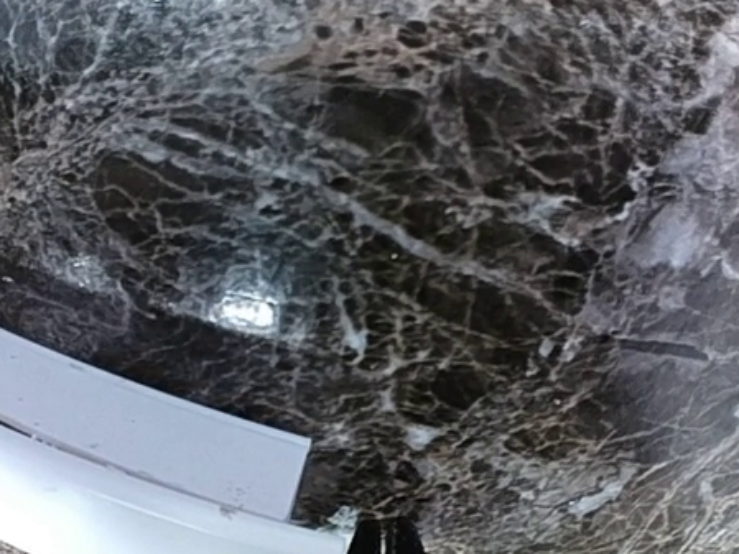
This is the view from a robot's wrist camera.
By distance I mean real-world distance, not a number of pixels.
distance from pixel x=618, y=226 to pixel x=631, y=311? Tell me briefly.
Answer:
Roughly 1.4 cm in a straight line.
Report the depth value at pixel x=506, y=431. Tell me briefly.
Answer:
Looks like 9.1 cm.
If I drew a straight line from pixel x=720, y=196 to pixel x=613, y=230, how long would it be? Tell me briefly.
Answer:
About 1.8 cm.
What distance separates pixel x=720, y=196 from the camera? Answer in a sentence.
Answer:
It's roughly 7.3 cm from the lens.
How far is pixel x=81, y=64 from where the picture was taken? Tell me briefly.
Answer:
Depth: 7.5 cm.
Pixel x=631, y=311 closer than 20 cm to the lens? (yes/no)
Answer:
yes
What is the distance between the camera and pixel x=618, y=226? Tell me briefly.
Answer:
About 7.6 cm from the camera.
